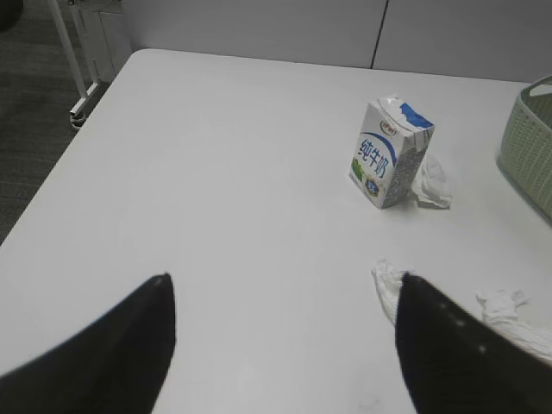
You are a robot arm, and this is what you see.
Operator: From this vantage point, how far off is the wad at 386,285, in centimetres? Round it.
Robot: 41 cm
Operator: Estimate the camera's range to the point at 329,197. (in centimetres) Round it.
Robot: 50 cm
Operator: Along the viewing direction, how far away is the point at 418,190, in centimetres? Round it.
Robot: 50 cm
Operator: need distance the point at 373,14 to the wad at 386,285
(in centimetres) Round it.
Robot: 44 cm
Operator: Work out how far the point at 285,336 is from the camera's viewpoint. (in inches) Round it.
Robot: 15 in
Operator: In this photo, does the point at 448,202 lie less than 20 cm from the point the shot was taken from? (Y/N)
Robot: N
